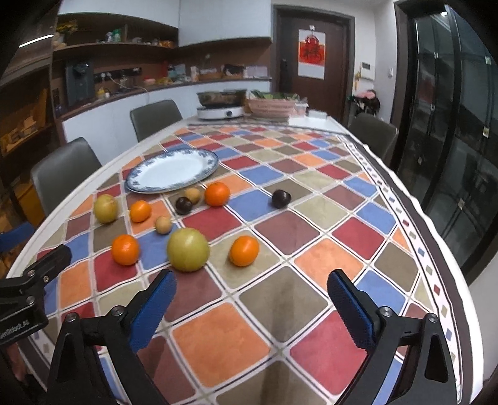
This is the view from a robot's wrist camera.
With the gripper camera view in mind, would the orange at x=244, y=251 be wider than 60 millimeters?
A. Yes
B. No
B.
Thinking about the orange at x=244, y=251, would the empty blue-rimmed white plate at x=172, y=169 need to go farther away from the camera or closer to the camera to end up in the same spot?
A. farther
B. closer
B.
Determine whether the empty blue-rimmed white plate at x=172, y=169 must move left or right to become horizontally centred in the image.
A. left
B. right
B.
